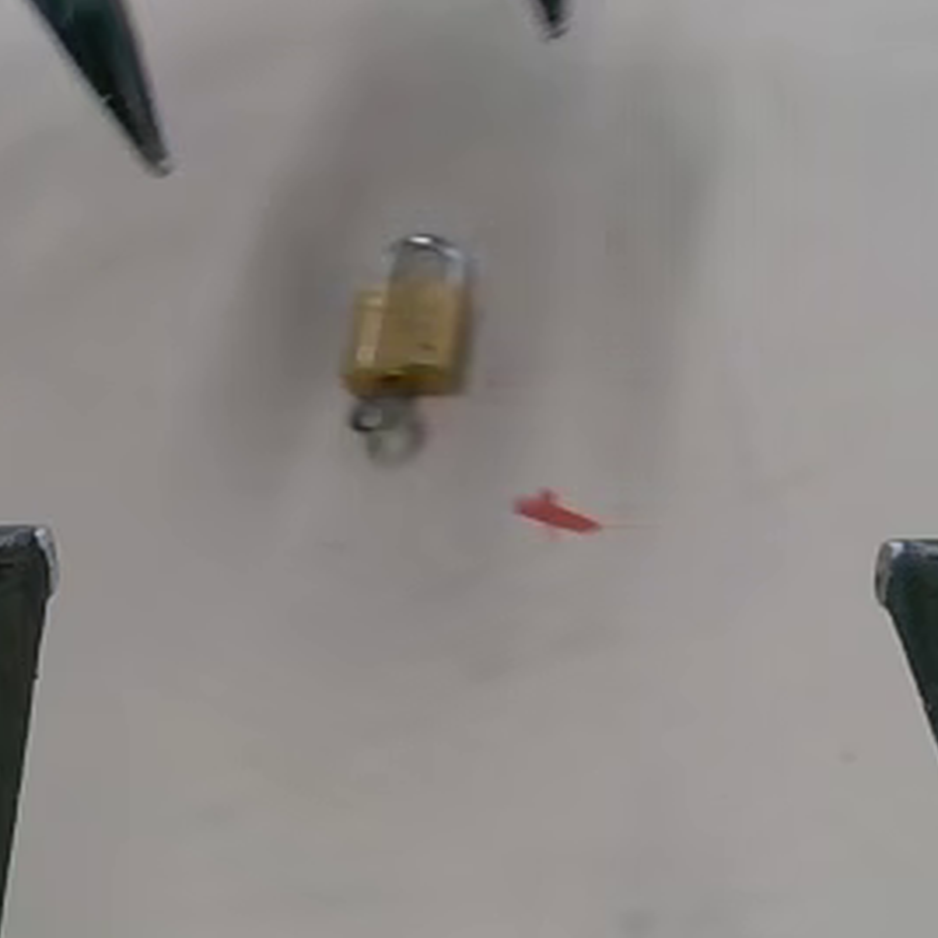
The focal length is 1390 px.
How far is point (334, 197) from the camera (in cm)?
30.1
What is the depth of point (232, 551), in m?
0.251
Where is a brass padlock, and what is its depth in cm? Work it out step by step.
Pixel: (418, 320)
Opposite edges: (354, 328), (468, 347)
Size in the image = √((468 − 354)² + (347 − 328)²) = 116 px
Physical size ≈ 2.3 cm
Depth = focal length × physical size ÷ size in the image = 1390 × 2.3 ÷ 116 = 27.6 cm
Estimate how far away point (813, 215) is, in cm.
27.1
